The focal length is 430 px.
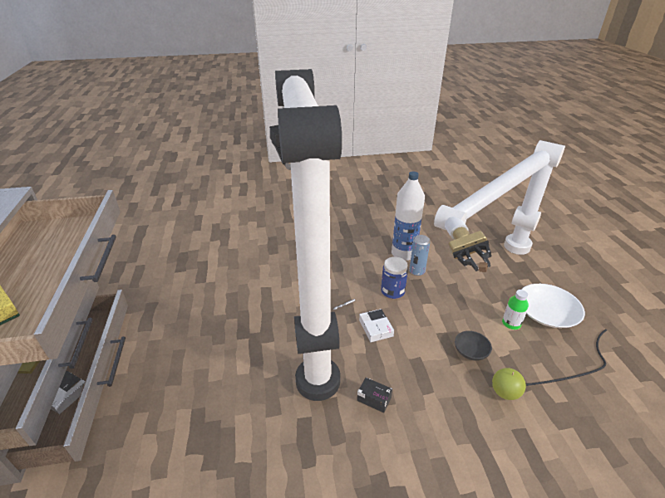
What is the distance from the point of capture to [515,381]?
1011mm

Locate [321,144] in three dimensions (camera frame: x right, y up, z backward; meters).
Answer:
(-0.017, 0.160, -0.658)

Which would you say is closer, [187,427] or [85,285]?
[85,285]

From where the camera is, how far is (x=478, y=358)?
43.79 inches

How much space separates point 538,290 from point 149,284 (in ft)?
4.054

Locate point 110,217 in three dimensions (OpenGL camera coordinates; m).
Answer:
(-0.535, 0.075, -1.029)

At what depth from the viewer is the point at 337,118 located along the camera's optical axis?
0.654m

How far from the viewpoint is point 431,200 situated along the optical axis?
1808mm

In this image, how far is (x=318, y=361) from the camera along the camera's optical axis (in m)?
0.988

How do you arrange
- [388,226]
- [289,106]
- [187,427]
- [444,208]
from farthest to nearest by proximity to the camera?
[388,226]
[444,208]
[187,427]
[289,106]

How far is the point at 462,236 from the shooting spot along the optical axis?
1.156 metres

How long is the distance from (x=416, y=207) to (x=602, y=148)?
57.99 inches

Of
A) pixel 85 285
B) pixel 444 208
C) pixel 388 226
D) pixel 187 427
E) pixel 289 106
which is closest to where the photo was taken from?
pixel 289 106

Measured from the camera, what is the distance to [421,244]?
1339 mm

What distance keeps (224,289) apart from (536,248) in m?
1.099

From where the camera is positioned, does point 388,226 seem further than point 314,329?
Yes

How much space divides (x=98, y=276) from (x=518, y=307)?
103.7 centimetres

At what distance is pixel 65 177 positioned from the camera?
198.2cm

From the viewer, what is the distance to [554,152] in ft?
4.283

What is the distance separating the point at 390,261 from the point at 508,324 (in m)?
0.380

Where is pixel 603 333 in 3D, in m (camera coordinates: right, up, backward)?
(0.773, -0.240, -1.218)

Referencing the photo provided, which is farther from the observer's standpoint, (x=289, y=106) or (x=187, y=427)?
(x=187, y=427)

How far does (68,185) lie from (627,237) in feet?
7.595
